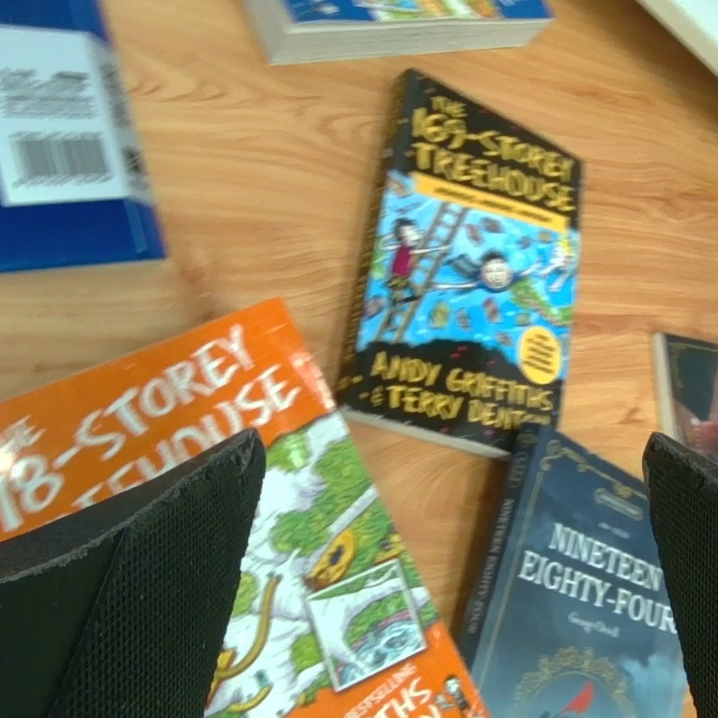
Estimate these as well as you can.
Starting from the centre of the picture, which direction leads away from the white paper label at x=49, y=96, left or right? Right.
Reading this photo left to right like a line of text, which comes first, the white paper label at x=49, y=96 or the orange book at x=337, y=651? The white paper label.
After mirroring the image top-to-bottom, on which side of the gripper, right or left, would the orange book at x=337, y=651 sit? Left.
